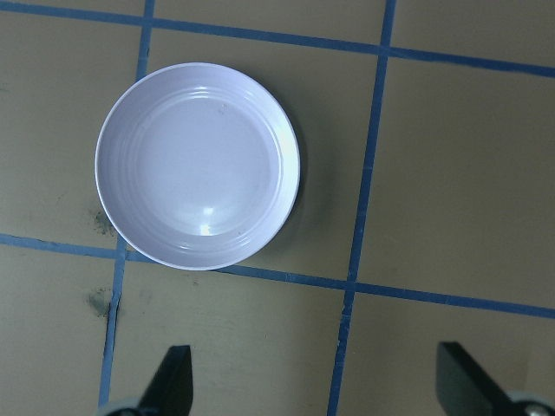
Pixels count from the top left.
Under 8 inches from the camera, point column 529, row 85?
=> No.
does point column 153, row 156 exceed 10 inches in distance from the camera
=> Yes.
Quick check: how far is point column 153, row 156 from point column 529, row 85 (inches)? Round it. Write numbers in words.
=> Fifteen inches.
How far is point column 429, row 67 from me, looking through this camera (inches)? Round it. Write numbers in words.
=> Sixteen inches.
